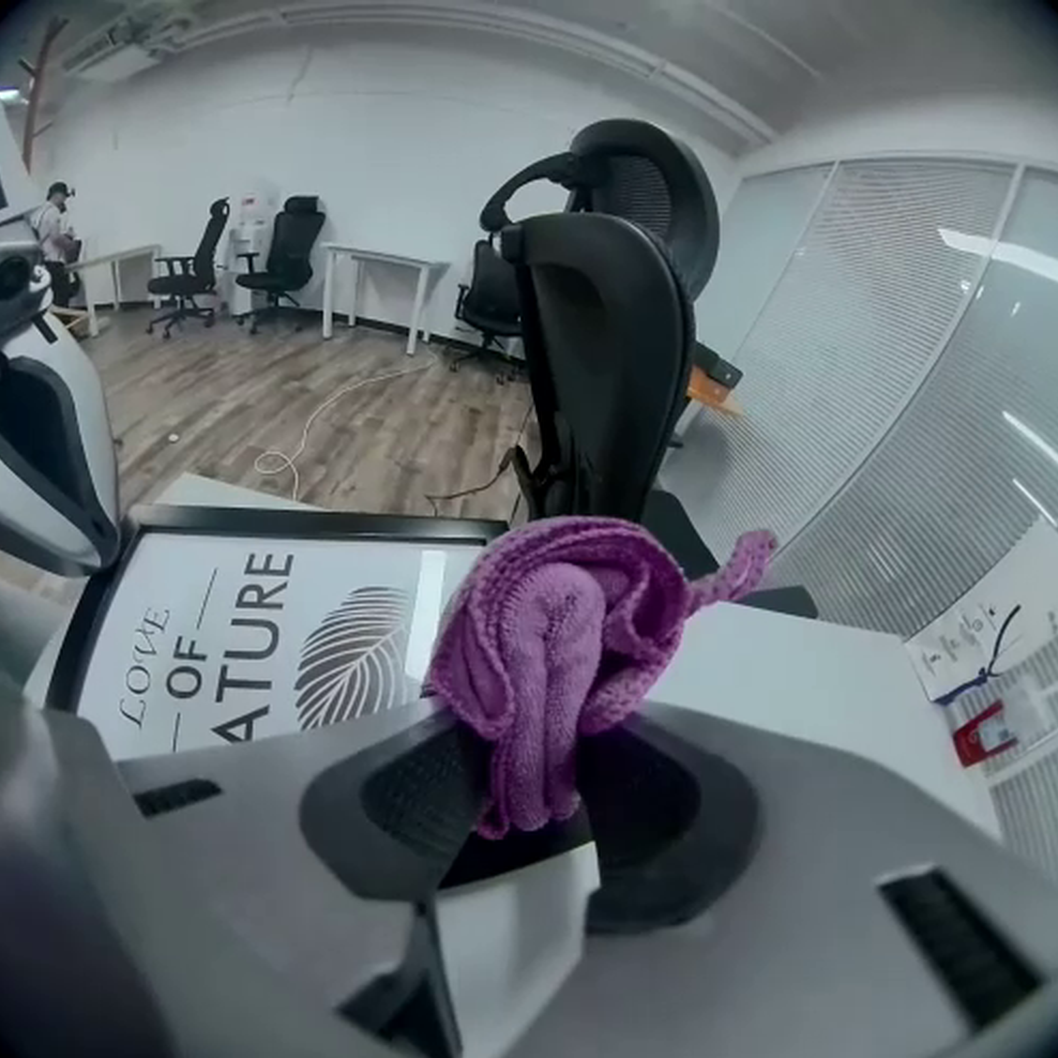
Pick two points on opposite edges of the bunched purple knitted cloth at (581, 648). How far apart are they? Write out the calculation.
Real span ≈ 5.8 cm
Endpoints: (475, 563), (642, 698)
Span in pixels = √((642 − 475)² + (698 − 563)²) = 215 px
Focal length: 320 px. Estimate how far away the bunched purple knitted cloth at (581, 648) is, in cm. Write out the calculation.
Depth = focal length × real span / span in pixels = 320 × 5.8 / 215 = 8.6 cm
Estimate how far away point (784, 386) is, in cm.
131.8
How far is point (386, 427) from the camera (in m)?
1.558
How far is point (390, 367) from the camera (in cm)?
203.8
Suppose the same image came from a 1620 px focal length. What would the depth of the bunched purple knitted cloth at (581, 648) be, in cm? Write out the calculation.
Depth = focal length × real span / span in pixels = 1620 × 5.8 / 215 = 43.7 cm
